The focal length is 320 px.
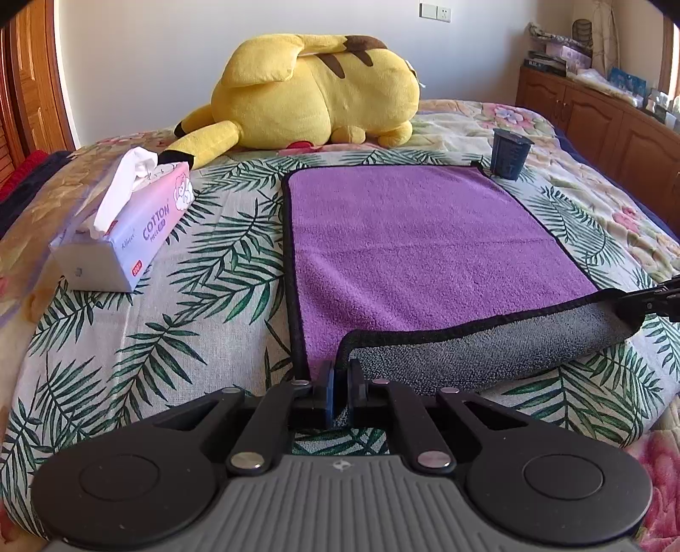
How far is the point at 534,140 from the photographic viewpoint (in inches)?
25.88

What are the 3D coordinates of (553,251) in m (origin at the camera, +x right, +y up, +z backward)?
(0.213, 0.044, -0.268)

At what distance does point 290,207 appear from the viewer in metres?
0.303

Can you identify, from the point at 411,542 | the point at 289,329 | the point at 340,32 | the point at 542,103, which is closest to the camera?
the point at 411,542

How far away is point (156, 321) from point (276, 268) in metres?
0.100

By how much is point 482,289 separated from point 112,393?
270mm

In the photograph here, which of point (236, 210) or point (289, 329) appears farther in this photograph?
point (236, 210)

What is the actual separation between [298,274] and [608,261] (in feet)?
1.140

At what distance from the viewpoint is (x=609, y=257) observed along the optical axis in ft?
0.914

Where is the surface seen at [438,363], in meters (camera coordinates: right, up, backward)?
(0.050, -0.036, -0.158)

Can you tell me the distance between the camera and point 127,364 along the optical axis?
0.171 meters

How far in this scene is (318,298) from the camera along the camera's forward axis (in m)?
0.210

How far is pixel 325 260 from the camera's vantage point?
241 mm

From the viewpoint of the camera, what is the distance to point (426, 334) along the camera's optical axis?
6.60 inches

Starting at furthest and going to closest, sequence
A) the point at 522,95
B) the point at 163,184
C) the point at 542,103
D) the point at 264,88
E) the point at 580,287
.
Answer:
the point at 522,95 > the point at 542,103 > the point at 264,88 > the point at 163,184 > the point at 580,287

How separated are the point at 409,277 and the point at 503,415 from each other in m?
0.164

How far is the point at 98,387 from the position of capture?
0.511 feet

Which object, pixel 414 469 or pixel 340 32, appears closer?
pixel 414 469

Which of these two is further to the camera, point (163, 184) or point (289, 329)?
point (163, 184)

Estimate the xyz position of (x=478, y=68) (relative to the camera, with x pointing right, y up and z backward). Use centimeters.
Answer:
(72.3, 121.0, -125.0)

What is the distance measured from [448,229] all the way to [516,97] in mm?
1801

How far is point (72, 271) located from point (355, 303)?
0.805ft

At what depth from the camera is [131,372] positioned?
0.547ft
